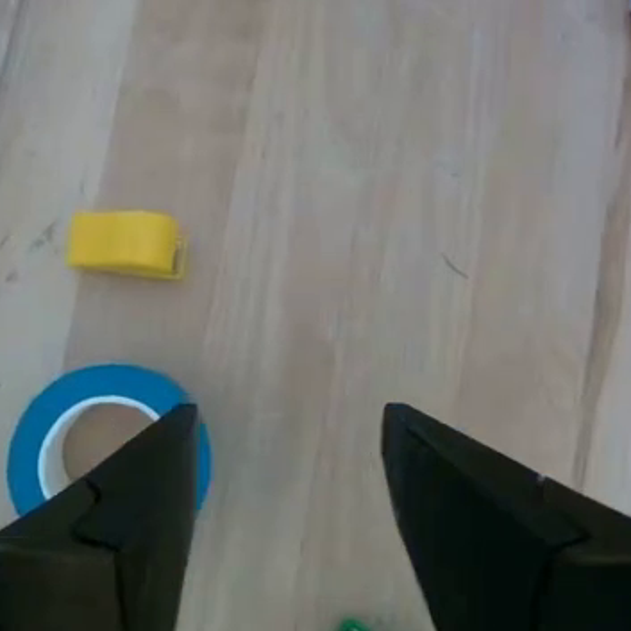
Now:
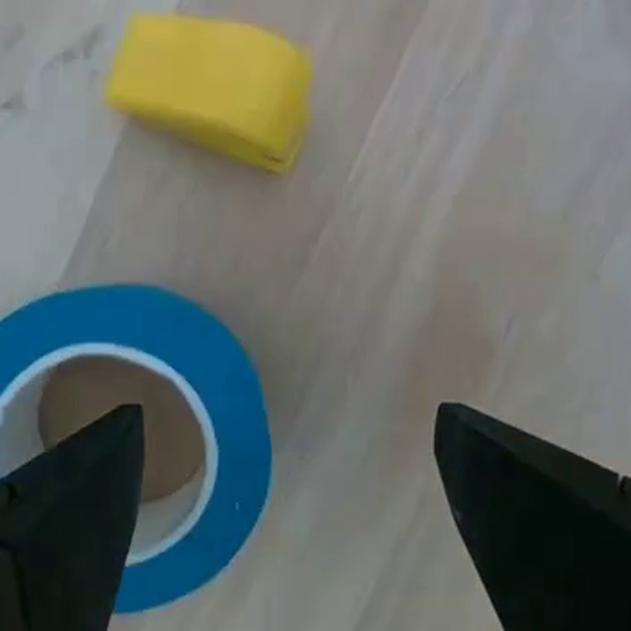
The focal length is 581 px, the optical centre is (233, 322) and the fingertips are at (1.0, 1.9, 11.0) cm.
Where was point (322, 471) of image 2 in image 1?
[246, 457]
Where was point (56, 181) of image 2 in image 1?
[46, 315]
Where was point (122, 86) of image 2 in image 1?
[76, 255]
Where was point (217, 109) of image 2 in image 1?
[131, 256]
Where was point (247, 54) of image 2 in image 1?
[141, 225]
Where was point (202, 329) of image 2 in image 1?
[151, 379]
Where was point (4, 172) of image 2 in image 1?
[13, 318]
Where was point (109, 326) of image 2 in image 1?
[98, 387]
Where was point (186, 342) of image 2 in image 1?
[144, 387]
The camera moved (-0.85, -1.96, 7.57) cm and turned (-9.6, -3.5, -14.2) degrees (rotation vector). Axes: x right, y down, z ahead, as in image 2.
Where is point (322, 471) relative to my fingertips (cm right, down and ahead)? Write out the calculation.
In image 1: (246, 457)
Lens distortion: small
Corrected for the turn = (246, 457) rotated by (9.6, 3.5, 14.2) degrees = (260, 362)
Disparity in y = 362 − 471 = -109 px
Pixels from centre = 362 − 322 = 40 px
Depth = (focal length × move down − pixels from centre × move ahead) / disparity = (581 × (-1.96) − 40 × 7.57) / (-109) = (-1138.76 − 302.8) / (-109) = -1441.56 / (-109) = 13.2 cm
Right of the camera = (x − centre x) × depth / focal length = (322 − 233) × 13.2 / 581 = 2.0 cm
Down from the camera = (y − centre y) × depth / focal length = (471 − 322) × 13.2 / 581 = 3.4 cm
Offset = (right, down, depth) − fingertips = (2.0, 3.4, 13.2) − (1.0, 1.9, 11.0) = (1.0, 1.5, 2.2) cm
If I closed now, would that point be between the fingertips? no
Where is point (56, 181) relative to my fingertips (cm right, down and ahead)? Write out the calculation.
In image 1: (46, 315)
Lens distortion: small
Corrected for the turn = (46, 315) rotated by (9.6, 3.5, 14.2) degrees = (100, 177)
Disparity in x = 100 − 56 = 44 px
Pixels from centre = 100 − 233 = -133 px
Depth = (focal length × move right − pixels from centre × move ahead) / disparity = (581 × (-0.85) − (-133) × 7.57) / 44 = (-493.85 − (-1006.81)) / 44 = 512.96 / 44 = 11.7 cm
Right of the camera = (x − centre x) × depth / focal length = (56 − 233) × 11.7 / 581 = -3.6 cm
Down from the camera = (y − centre y) × depth / focal length = (181 − 322) × 11.7 / 581 = -2.8 cm
Offset = (right, down, depth) − fingertips = (-3.6, -2.8, 11.7) − (1.0, 1.9, 11.0) = (-4.6, -4.7, 0.7) cm
If I closed now, would that point be between the fingertips? no
